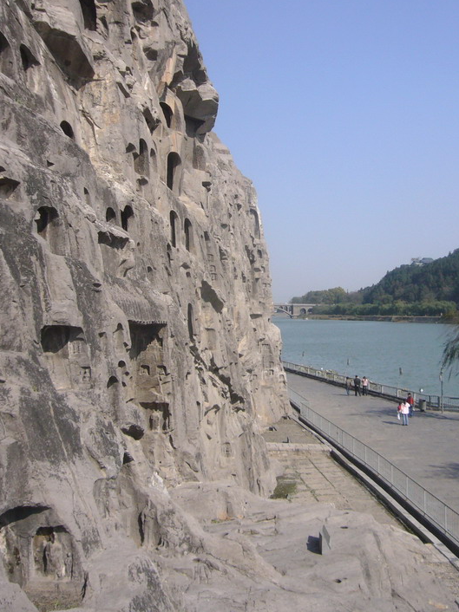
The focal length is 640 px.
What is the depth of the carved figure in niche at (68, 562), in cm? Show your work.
Edge pixels: (68, 550), (68, 578)
True size ≈ 31.3 cm
Size in pixels = 578 − 550 = 28 px
Depth = focal length × true size / size in pixels = 640 × 31.3 / 28 = 715.4 cm
